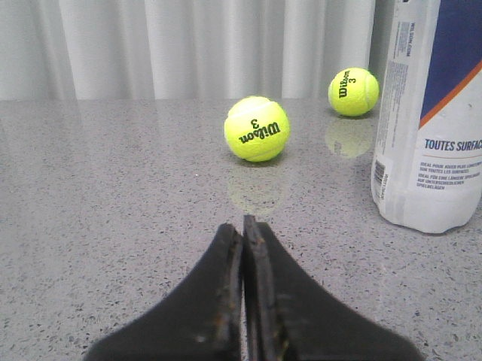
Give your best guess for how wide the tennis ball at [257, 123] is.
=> Around 6.4 centimeters across.
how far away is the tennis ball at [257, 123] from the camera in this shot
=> Maybe 35.9 centimeters.
